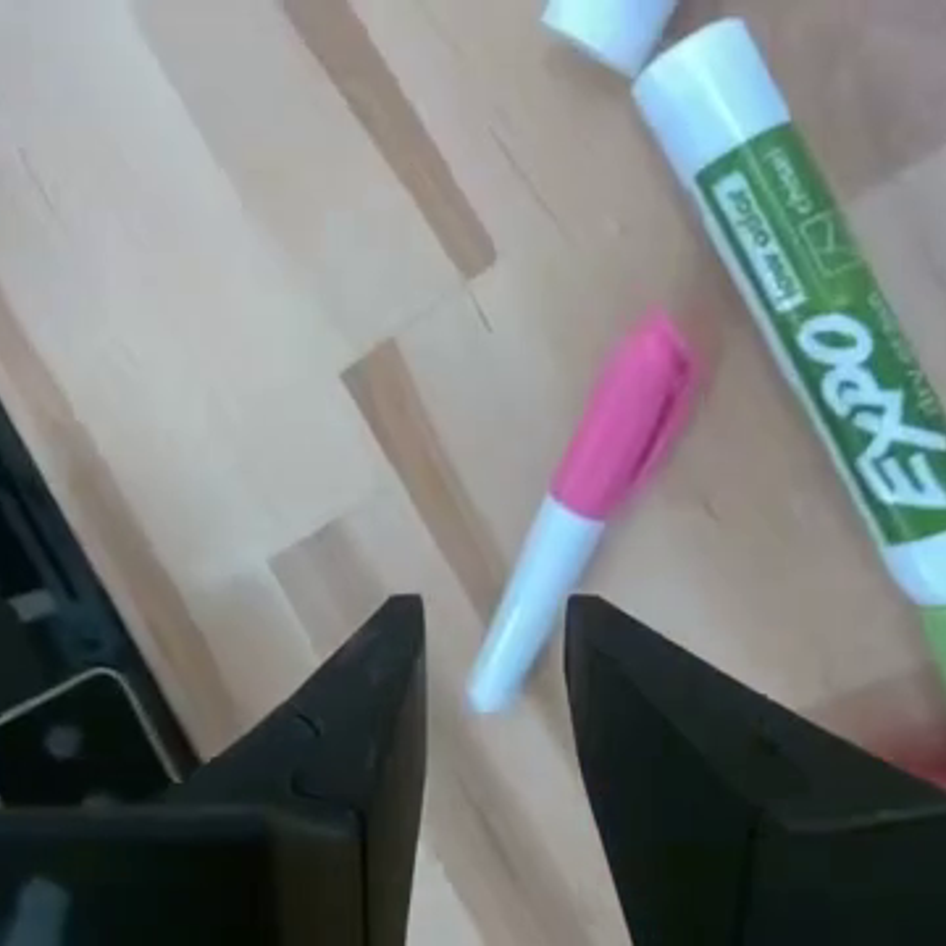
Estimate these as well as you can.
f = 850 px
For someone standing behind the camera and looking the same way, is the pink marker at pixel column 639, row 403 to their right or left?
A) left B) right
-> B) right
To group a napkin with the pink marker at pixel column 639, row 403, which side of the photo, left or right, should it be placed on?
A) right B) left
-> A) right
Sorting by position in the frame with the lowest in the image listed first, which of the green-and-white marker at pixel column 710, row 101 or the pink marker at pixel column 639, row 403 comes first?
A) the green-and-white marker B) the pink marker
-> B) the pink marker
